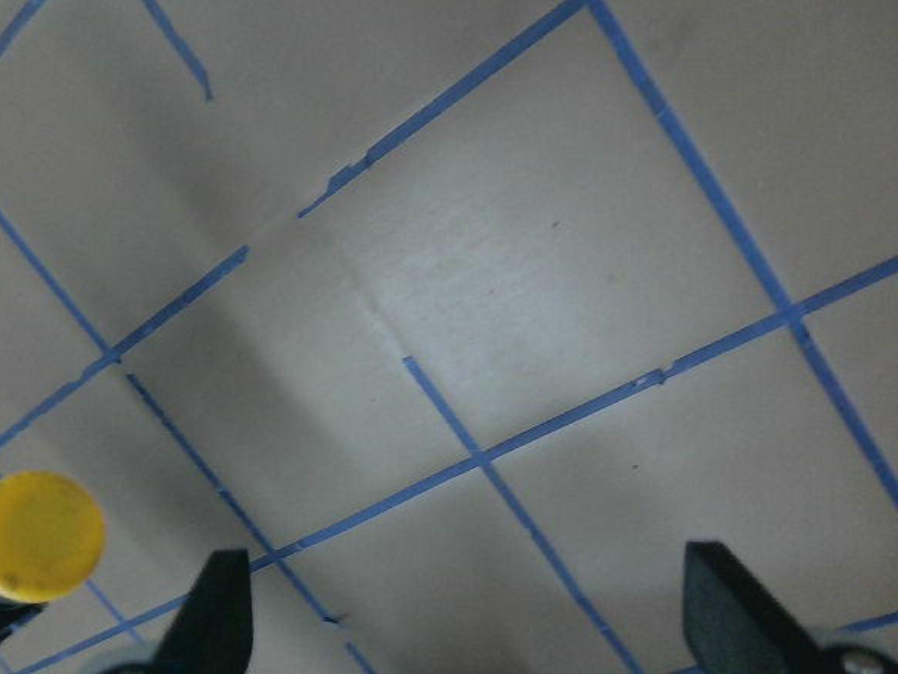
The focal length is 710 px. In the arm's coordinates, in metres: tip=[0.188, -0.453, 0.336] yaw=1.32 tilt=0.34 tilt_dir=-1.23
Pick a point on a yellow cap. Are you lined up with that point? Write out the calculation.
Yellow cap: pixel (34, 538)
Going straight down, the gripper lands at: (572, 241)
Error right in the image: about -0.218 m
Error up in the image: about -0.091 m
Image right, in the arm's axes = (cos(yaw), sin(yaw)) = (cos(1.32), sin(1.32)) = (0.248, 0.969)
Image up, in the arm's axes = (-sin(yaw), cos(yaw)) = (-0.969, 0.248)
Move = error right * image right + error up * image up = -0.218 * (0.248, 0.969) + (-0.091) * (-0.969, 0.248) = (0.034, -0.234) m
Goal = tip + move = (0.188, -0.453) + (0.034, -0.234) = (0.222, -0.687) m
Distance to move = sqrt(0.034^2 + (-0.234)^2) = 0.236 m
Lined up (within 0.02 m)? 0.236 >= 0.02, so no
